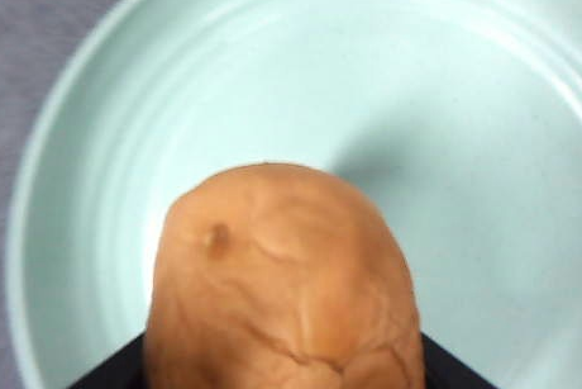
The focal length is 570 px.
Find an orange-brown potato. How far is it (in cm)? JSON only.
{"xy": [284, 352], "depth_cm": 8.0}
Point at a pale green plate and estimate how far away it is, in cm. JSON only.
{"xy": [429, 53], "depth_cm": 17.6}
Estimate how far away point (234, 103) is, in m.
0.180
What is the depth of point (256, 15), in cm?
17.8
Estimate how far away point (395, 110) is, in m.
0.176
